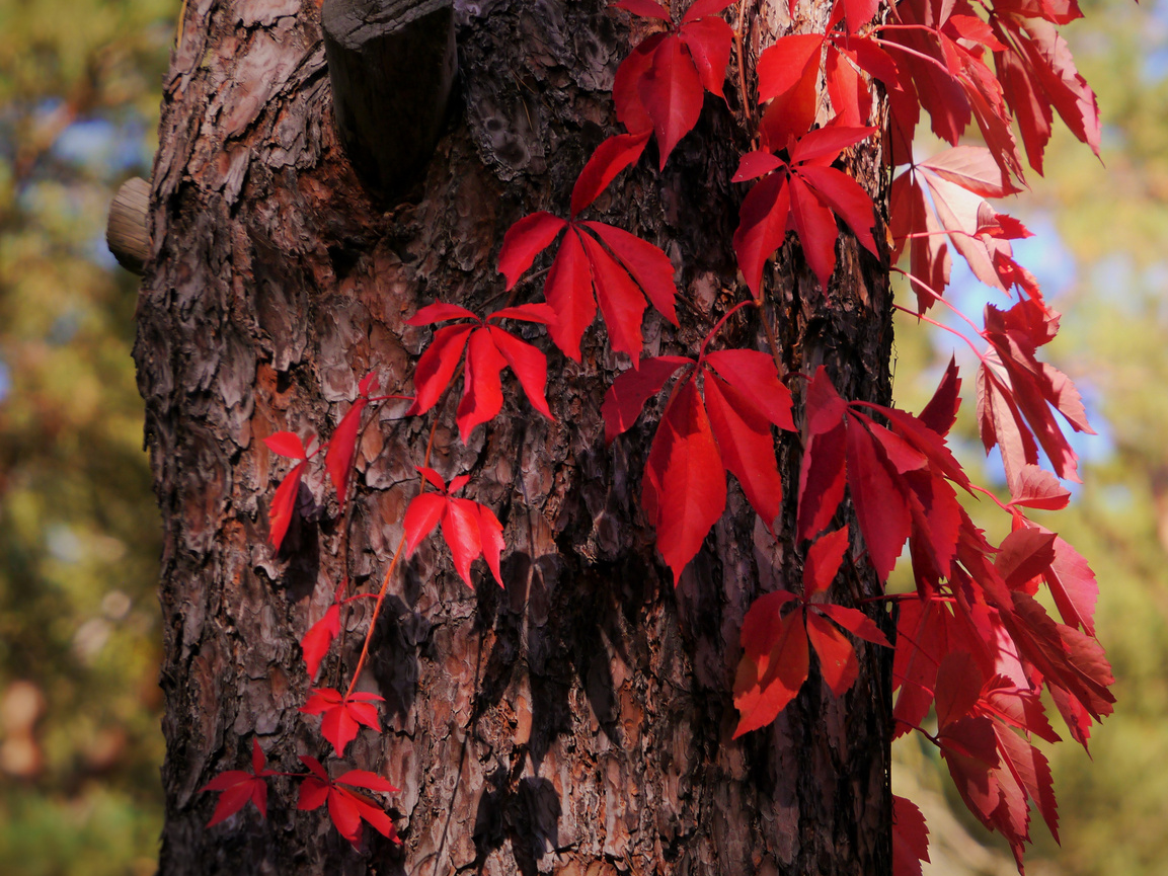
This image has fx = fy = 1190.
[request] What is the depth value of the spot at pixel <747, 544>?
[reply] 53.5cm
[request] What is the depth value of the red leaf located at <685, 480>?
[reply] 47.9cm
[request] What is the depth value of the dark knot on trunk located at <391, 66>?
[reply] 50.2cm
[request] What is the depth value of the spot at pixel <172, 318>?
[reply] 58.2cm
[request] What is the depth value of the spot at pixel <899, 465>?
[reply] 48.9cm
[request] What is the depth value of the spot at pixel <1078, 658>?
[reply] 56.2cm
